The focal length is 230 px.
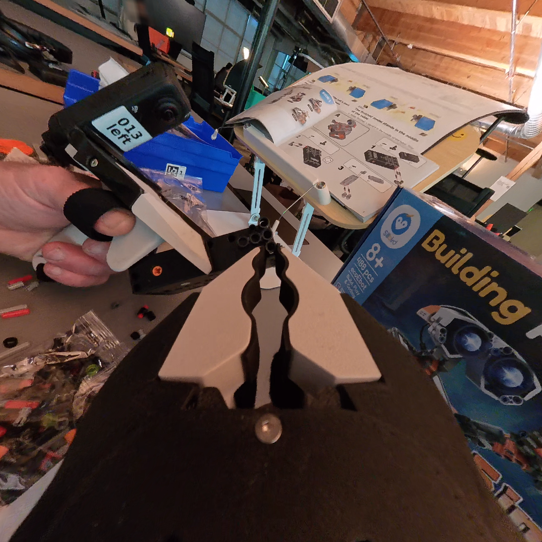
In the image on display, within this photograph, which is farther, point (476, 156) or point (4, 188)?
point (476, 156)

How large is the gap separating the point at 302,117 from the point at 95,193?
321mm

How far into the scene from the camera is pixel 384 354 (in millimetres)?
70

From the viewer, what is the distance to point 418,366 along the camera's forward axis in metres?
0.067

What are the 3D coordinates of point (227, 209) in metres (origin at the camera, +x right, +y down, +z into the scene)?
(-0.100, -0.142, 0.527)

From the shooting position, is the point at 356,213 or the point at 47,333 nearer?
the point at 47,333

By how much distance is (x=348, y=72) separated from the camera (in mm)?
422

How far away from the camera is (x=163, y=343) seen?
0.238 feet

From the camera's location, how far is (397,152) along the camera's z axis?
0.305 meters

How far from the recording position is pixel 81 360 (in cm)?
18.1

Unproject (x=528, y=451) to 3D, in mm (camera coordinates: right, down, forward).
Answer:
(149, 104, 131)

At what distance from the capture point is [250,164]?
91.92 inches

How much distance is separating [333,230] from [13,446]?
7.481ft

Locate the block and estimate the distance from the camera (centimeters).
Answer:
(170,278), 15.5 centimeters

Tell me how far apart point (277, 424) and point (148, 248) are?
0.468ft

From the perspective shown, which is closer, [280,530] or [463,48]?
[280,530]

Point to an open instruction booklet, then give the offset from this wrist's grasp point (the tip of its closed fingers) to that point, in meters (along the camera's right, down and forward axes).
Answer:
[352,132], offset (0.120, -0.191, 0.185)

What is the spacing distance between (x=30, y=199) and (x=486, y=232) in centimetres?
34.6

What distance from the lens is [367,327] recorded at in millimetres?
79
